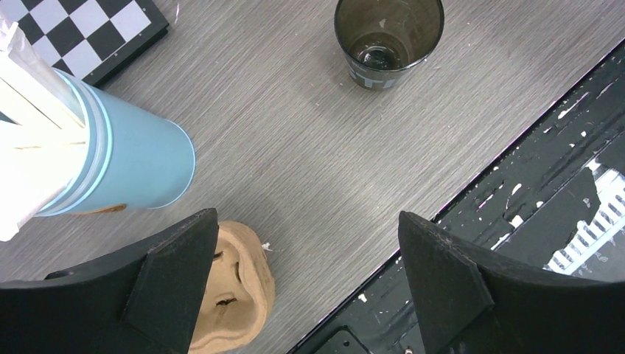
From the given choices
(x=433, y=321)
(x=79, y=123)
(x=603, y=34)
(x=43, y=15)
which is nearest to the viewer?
(x=433, y=321)

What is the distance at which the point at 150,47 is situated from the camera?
0.376 meters

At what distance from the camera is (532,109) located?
0.334m

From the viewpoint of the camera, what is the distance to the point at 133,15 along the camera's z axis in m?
0.358

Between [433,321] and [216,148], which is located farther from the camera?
[216,148]

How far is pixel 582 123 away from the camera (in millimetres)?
328

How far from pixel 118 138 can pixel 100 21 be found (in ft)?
0.718

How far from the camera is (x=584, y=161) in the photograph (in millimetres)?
326

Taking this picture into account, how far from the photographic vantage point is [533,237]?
1.061 ft

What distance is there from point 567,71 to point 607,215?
154 mm

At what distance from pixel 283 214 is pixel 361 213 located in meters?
0.085

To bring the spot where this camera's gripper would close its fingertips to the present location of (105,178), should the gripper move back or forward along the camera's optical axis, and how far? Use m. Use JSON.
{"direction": "forward", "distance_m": 0.083}

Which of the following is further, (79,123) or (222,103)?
(222,103)

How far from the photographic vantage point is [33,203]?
179mm

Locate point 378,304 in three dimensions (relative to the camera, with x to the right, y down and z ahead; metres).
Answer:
(0.070, 0.132, 0.335)

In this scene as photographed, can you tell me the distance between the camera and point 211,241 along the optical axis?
0.140 m

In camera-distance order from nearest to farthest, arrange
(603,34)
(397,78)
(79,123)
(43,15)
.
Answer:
(79,123) < (397,78) < (603,34) < (43,15)

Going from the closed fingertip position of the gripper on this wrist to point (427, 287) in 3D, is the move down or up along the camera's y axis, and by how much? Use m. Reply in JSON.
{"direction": "down", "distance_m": 0.020}

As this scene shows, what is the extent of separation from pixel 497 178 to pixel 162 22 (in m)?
0.404

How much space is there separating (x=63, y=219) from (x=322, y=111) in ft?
1.081

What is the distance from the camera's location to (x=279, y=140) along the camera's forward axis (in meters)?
0.356

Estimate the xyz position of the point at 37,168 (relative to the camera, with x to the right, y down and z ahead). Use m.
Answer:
(-0.173, -0.007, 0.198)

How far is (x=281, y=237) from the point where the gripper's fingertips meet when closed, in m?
0.207

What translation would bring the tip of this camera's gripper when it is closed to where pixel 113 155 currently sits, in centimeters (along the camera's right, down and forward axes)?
(-14.4, -3.5, 8.3)

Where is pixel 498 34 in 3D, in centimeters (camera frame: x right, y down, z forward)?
(20.2, -15.7, 34.2)

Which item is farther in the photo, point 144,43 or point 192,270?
point 144,43

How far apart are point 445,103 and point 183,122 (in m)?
0.295
